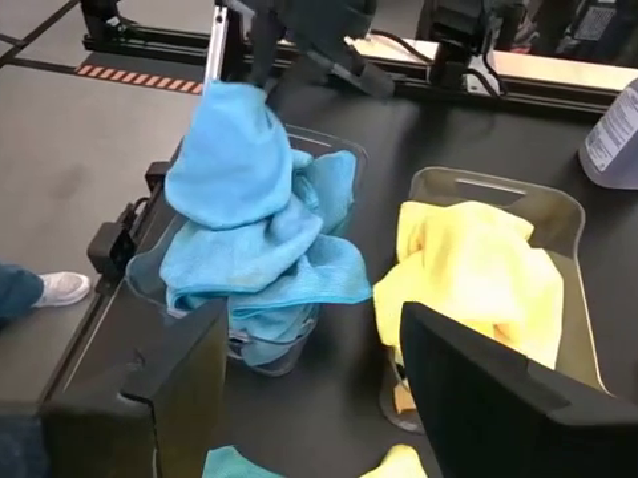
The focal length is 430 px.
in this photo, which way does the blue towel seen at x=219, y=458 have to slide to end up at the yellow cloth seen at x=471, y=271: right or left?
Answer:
right
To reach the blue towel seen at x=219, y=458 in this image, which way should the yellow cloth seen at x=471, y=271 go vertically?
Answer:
down
